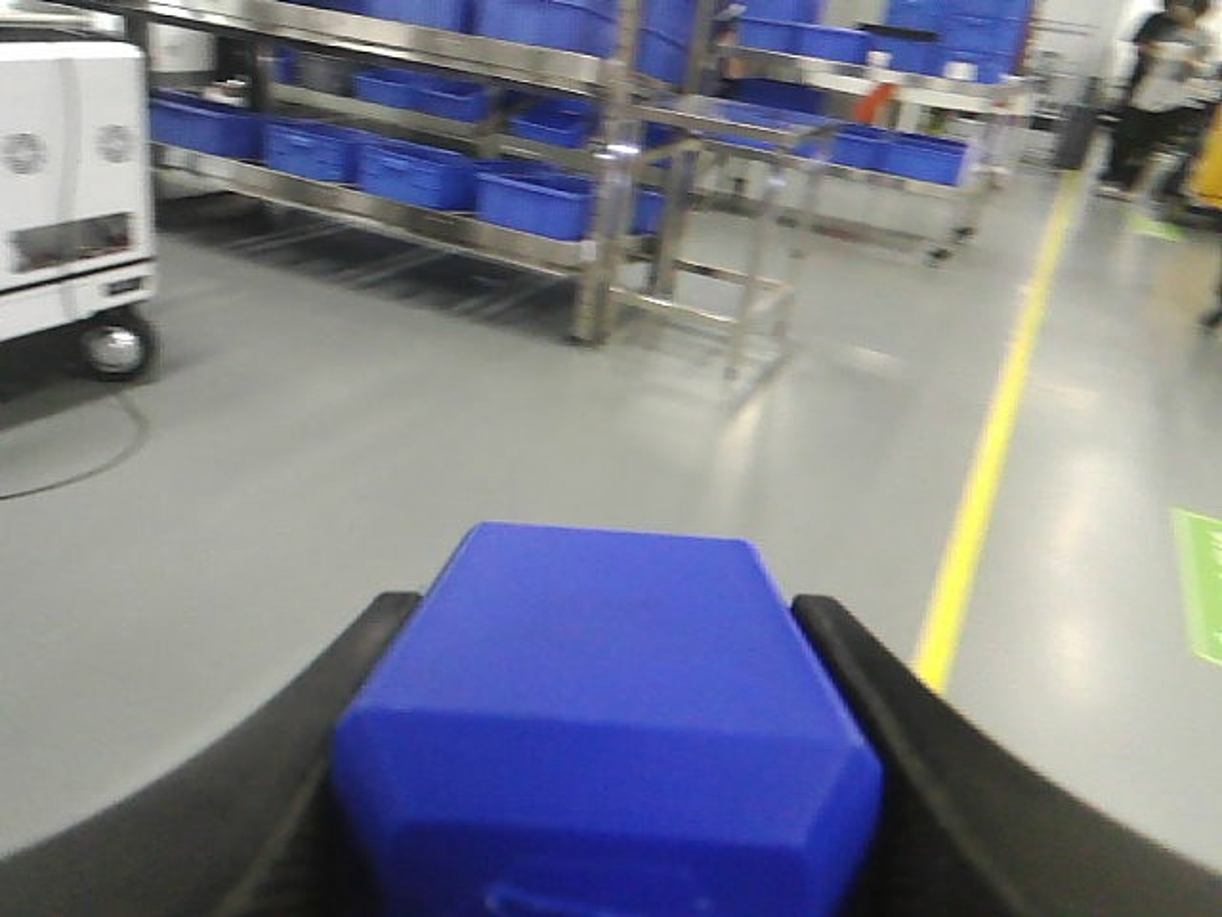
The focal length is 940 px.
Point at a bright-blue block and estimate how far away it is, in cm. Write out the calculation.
Position in the image: (604, 726)
Edges: (342, 720), (850, 720)
Size in pixels = 850 - 342 = 508 px
True size ≈ 4.6 cm
Distance = focal length · true size / size in pixels = 940 · 4.6 / 508 = 8.5 cm
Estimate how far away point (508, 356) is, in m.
2.950
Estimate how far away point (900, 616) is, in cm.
193.6
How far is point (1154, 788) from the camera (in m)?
1.583
